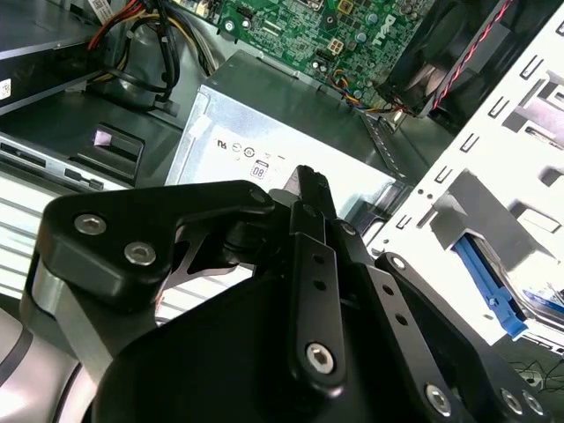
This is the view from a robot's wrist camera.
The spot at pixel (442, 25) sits 8.7 inches from the camera.
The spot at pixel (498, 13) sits 6.4 inches from the camera.
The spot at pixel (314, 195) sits 5.5 inches from the camera.
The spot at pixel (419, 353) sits 2.8 inches from the camera.
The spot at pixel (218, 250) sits 4.4 inches from the camera.
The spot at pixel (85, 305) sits 2.7 inches from the camera.
